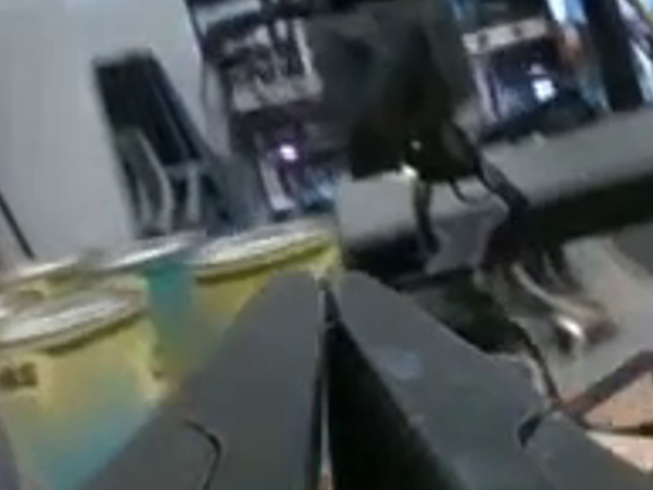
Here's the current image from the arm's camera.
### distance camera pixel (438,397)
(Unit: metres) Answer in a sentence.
The estimated depth of pixel (438,397) from the camera is 0.079 metres.

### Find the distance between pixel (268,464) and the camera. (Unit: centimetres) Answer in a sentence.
The camera is separated from pixel (268,464) by 6.8 centimetres.

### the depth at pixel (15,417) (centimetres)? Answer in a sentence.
Seen from the camera, pixel (15,417) lies at a depth of 40.5 centimetres.

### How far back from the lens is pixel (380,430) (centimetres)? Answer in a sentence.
From the lens, pixel (380,430) is about 8.3 centimetres away.

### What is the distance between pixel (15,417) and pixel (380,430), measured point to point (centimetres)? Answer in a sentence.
Between pixel (15,417) and pixel (380,430), the distance is 34.7 centimetres.

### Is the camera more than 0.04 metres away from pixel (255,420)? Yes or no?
yes

